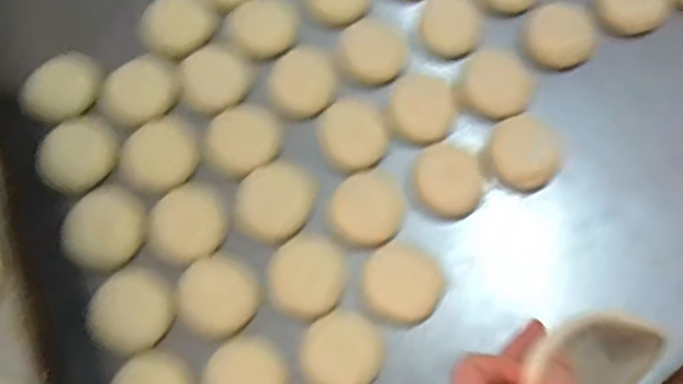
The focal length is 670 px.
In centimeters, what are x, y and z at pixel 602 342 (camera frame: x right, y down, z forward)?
(16.9, 9.8, 43.5)

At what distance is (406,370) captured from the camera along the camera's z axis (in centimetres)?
56.6

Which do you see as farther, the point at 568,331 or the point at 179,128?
the point at 179,128

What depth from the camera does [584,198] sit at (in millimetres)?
612

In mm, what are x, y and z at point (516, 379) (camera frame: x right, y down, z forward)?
(105, 112, 403)

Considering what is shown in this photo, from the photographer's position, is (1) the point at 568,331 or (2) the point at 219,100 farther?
(2) the point at 219,100

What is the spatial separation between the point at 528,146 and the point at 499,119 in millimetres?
39

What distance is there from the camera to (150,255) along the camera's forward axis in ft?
1.933

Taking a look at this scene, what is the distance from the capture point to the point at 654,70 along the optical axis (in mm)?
643

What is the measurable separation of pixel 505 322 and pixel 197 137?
325 millimetres

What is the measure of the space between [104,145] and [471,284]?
0.364 metres

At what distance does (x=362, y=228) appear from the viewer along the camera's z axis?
0.602 m

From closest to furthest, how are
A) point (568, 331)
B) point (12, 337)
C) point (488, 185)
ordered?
point (568, 331) → point (12, 337) → point (488, 185)

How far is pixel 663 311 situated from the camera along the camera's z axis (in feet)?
1.925

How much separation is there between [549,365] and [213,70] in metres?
0.421

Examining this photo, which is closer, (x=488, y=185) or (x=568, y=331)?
(x=568, y=331)

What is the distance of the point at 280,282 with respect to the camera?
0.580m

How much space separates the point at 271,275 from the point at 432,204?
158 millimetres

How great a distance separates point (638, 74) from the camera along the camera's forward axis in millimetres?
642

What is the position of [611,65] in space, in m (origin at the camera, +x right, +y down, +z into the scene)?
(0.257, -0.121, 0.640)

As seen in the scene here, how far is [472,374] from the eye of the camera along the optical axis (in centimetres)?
40.6

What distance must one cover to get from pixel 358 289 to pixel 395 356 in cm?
6.5

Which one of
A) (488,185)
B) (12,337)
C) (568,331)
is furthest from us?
(488,185)
